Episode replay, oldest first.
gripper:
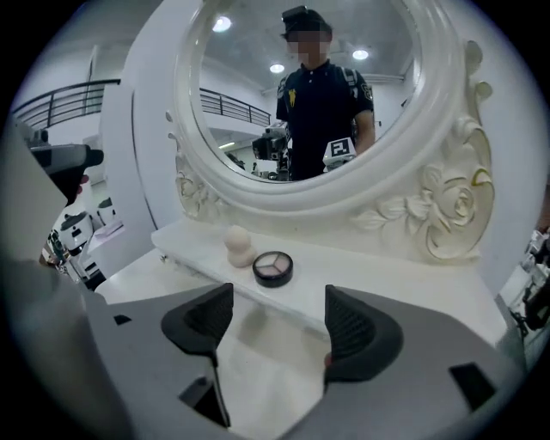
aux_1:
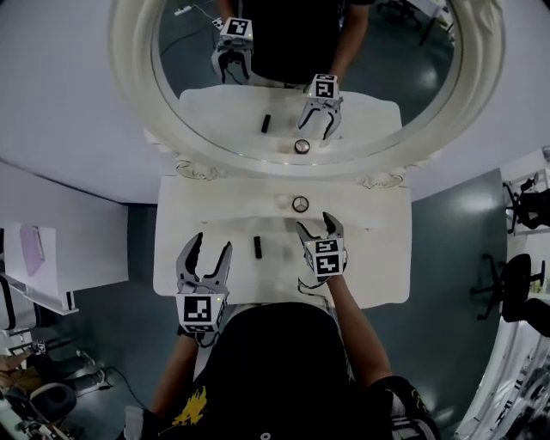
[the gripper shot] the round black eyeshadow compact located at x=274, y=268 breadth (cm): 4.7
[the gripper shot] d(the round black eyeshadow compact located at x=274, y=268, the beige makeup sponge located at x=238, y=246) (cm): 5.5
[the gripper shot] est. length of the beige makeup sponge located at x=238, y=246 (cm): 6.0
